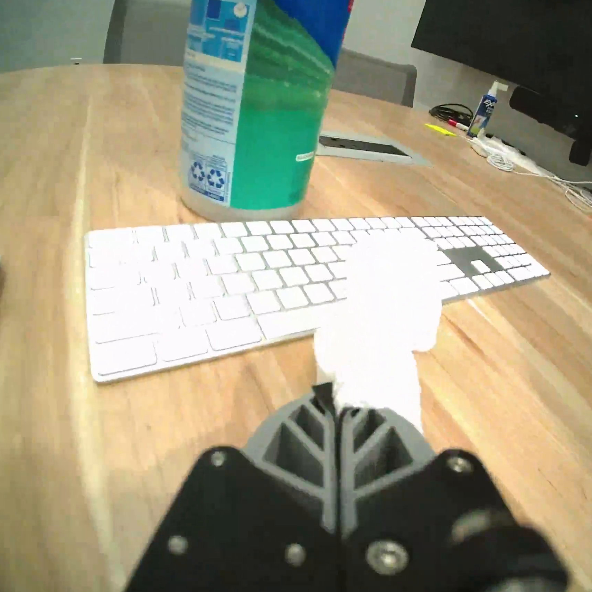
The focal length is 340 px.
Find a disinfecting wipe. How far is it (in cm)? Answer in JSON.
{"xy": [269, 22], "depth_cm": 17.2}
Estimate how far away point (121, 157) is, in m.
0.302
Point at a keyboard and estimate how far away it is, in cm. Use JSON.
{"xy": [183, 293], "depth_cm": 18.4}
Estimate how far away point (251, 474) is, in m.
0.071
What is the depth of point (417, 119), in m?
1.012
